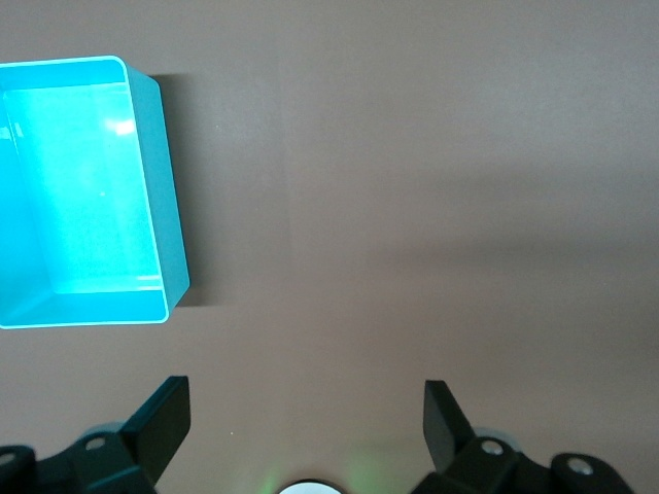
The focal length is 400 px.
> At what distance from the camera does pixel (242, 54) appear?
About 520 millimetres.
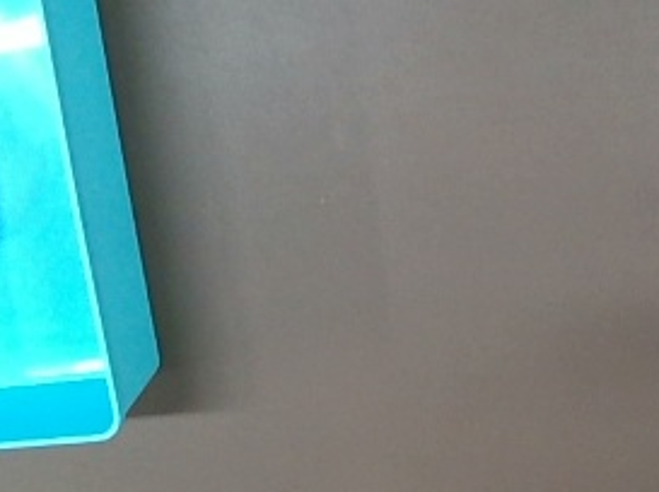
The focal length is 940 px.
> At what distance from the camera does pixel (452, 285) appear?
About 621 millimetres.
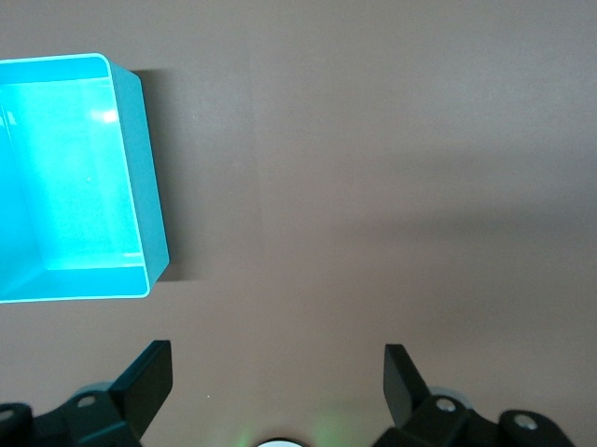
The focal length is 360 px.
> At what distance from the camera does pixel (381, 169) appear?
About 552 millimetres.
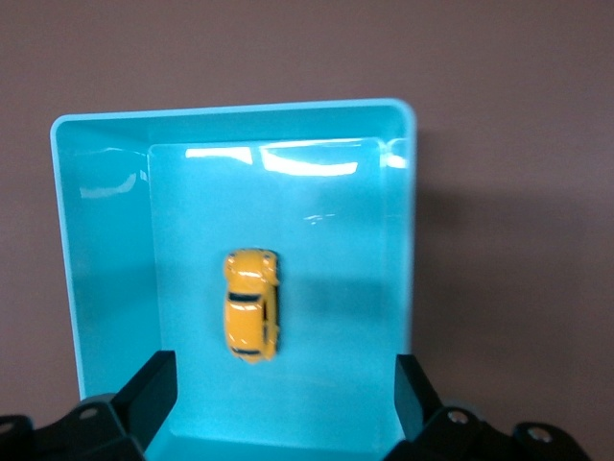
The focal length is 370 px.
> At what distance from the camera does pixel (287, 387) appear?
About 362 millimetres.
